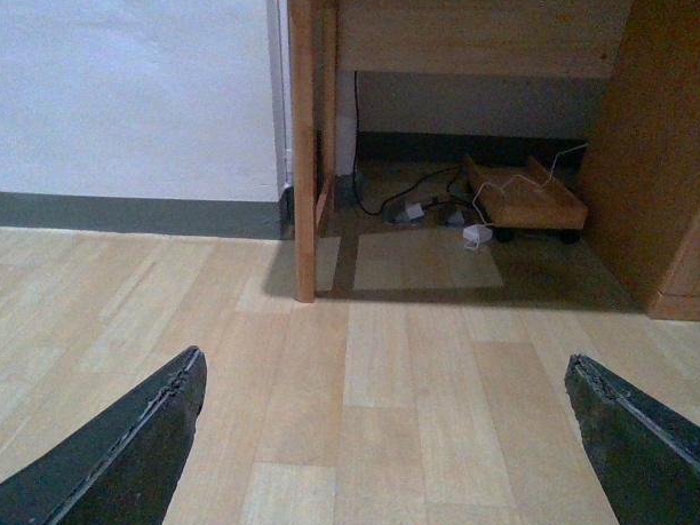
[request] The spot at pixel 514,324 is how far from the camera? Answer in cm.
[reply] 97.0
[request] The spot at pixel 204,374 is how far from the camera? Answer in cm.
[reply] 9.9
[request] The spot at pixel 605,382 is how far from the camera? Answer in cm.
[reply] 8.7
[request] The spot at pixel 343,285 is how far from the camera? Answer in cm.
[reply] 107.4
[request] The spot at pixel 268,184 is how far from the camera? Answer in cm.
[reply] 119.8
